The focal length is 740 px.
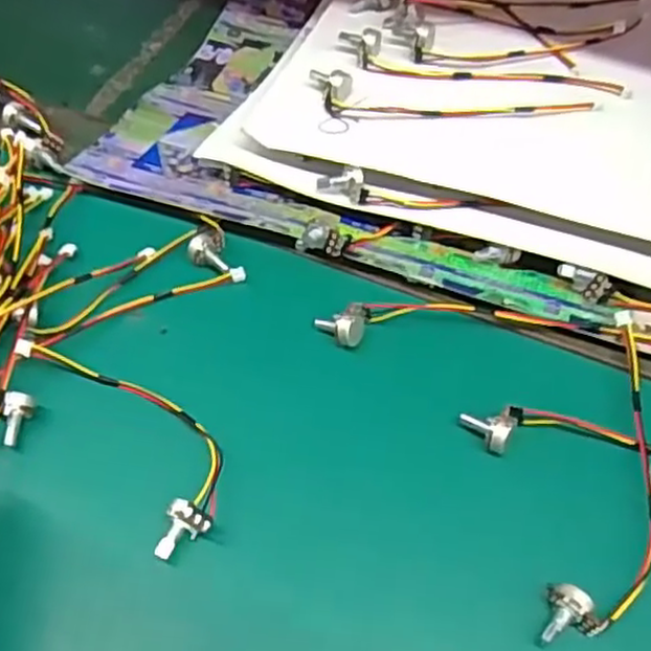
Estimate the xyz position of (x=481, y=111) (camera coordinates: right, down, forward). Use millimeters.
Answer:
(87, -118, 411)

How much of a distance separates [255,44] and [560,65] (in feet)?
0.721

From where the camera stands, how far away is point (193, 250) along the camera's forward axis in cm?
39.8

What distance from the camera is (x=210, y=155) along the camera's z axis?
42.6cm

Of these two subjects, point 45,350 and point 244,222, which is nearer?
point 45,350

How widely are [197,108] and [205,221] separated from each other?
11.8 centimetres

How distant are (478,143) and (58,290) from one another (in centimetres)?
23.9

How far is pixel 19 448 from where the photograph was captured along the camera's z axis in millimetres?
352

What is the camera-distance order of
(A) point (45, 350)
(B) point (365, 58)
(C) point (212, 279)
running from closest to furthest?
(A) point (45, 350), (C) point (212, 279), (B) point (365, 58)

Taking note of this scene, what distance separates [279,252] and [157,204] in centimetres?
7.8

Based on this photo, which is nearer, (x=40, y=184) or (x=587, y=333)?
(x=587, y=333)

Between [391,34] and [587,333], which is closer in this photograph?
[587,333]

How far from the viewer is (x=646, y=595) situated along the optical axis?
0.296m

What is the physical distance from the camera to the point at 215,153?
1.399 feet

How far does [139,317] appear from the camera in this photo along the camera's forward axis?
0.390 meters

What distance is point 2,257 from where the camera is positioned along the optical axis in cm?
39.0

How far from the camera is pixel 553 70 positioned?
43.2 centimetres

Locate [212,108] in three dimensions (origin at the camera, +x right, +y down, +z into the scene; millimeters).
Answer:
(-74, -144, 493)

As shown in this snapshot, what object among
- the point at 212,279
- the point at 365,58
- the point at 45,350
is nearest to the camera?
the point at 45,350

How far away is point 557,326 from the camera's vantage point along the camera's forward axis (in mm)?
369

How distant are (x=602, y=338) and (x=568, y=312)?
2.2cm

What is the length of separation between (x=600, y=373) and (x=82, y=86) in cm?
39.4

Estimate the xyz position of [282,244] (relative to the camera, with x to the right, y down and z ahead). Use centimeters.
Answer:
(-2.4, -4.4, 40.4)
